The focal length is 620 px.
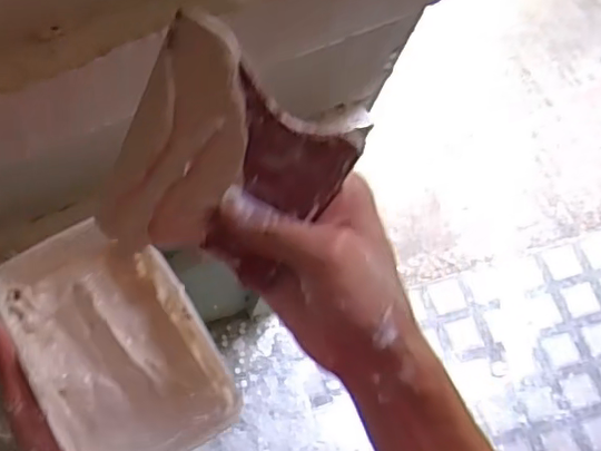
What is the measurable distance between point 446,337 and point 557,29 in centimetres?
86.5

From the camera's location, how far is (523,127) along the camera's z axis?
1849 millimetres

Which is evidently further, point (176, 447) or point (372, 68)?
point (372, 68)

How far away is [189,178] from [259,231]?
0.148 feet

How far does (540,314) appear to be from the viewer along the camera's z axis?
167.7 centimetres

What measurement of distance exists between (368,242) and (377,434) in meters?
0.111

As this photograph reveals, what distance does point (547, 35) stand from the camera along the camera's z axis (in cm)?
190.3

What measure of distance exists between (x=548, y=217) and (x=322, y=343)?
156.5 centimetres

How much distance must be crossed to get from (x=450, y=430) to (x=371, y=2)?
0.343m

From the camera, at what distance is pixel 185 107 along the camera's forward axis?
0.306 metres

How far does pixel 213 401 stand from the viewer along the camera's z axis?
392mm

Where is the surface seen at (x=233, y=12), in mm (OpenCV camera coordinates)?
(-55, -151, 480)

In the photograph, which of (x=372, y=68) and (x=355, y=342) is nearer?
(x=355, y=342)

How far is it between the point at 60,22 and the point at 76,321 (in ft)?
0.691

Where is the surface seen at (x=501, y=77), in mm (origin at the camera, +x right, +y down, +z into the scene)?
(474, -359, 1851)

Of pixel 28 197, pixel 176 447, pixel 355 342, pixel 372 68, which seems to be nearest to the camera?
pixel 355 342

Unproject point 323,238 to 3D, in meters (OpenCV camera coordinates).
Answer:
(0.007, 0.008, 0.306)

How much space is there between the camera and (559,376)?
5.407 ft

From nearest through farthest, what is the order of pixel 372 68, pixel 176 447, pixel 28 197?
1. pixel 176 447
2. pixel 28 197
3. pixel 372 68

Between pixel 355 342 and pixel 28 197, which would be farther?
pixel 28 197

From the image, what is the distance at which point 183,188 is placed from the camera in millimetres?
324

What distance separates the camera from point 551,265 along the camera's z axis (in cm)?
174.4

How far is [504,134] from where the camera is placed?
1830 mm
